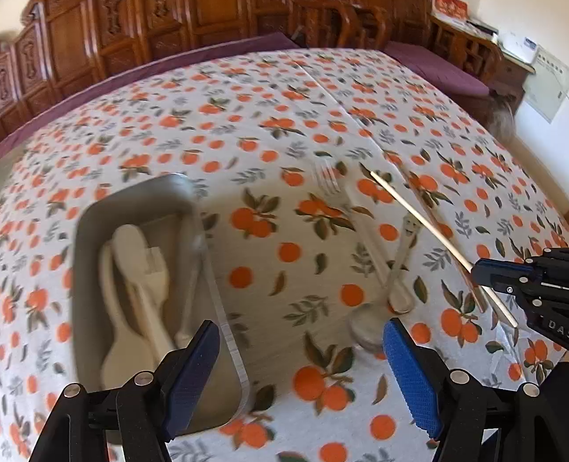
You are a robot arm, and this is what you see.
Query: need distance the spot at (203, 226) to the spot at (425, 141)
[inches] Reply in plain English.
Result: About 13.2 inches.
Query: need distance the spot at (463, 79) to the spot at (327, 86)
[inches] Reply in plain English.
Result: About 33.8 inches.
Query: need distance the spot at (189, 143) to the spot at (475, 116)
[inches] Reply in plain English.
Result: About 49.4 inches.
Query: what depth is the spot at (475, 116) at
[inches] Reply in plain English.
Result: The camera is 37.7 inches from the spot at (475, 116).
